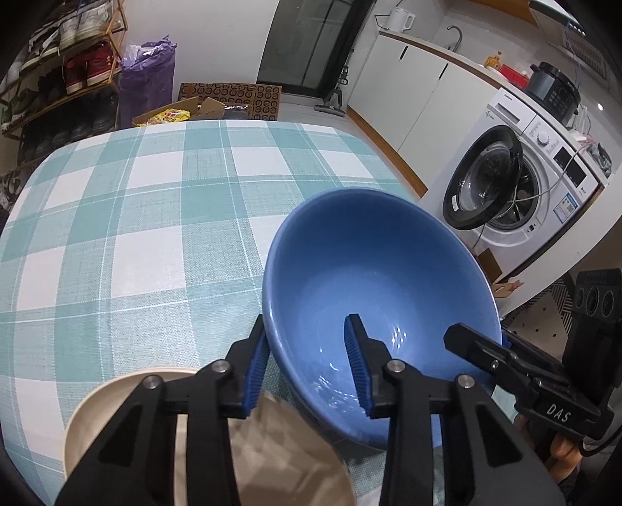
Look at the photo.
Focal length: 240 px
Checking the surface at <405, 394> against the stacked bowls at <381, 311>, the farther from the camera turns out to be the stacked bowls at <381, 311>.
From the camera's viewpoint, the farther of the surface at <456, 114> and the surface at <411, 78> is the surface at <411, 78>.
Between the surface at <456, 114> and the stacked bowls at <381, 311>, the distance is 1313 millimetres.
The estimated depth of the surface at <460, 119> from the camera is 912 millimetres.
